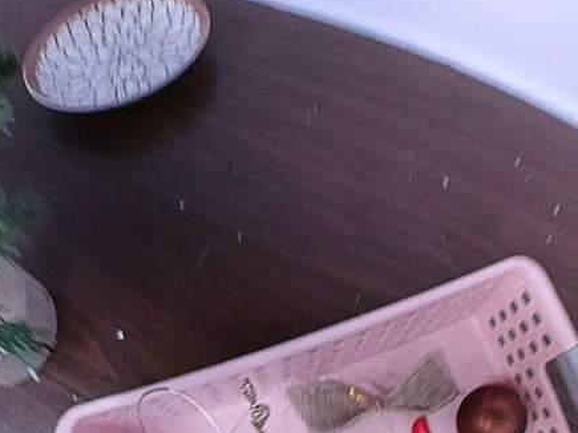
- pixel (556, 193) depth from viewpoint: 379 millimeters
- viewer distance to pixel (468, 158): 394 millimeters
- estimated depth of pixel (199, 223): 355 millimeters
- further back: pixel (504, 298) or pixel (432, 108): Pixel (432, 108)
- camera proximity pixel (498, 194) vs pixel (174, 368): Pixel (174, 368)
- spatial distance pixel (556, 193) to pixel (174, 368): 368 millimeters
